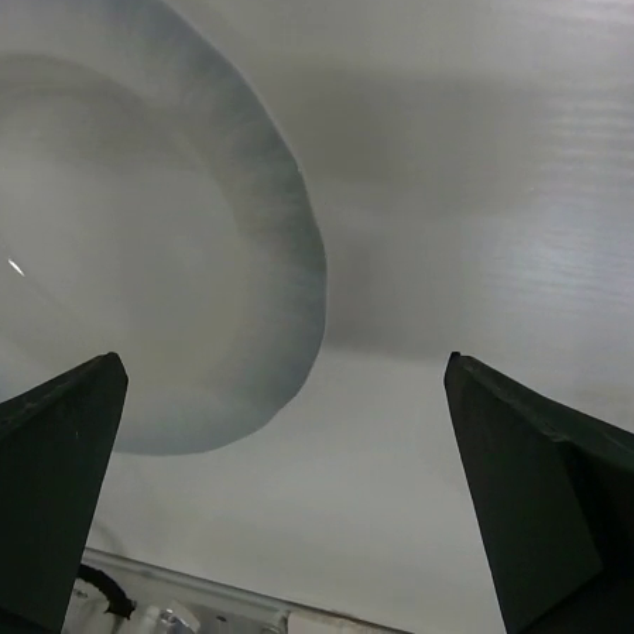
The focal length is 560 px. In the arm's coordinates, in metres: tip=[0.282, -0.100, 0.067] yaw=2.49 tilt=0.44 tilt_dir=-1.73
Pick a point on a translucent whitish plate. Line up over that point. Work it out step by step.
Translucent whitish plate: pixel (78, 188)
Where the gripper would land: (321, 274)
Gap right in the image: about -0.094 m
Gap up in the image: about 0.025 m
Image right, in the arm's axes = (cos(yaw), sin(yaw)) = (cos(2.49), sin(2.49)) = (-0.795, 0.606)
Image up, in the arm's axes = (-sin(yaw), cos(yaw)) = (-0.606, -0.795)
Move = gap right * image right + gap up * image up = -0.094 * (-0.795, 0.606) + 0.025 * (-0.606, -0.795) = (0.060, -0.077) m
New position = tip + move = (0.282, -0.100) + (0.060, -0.077) = (0.342, -0.177) m
Distance to move = sqrt(0.060^2 + (-0.077)^2) = 0.098 m
Lined up already (within 0.02 m)? 0.098 >= 0.02, so no
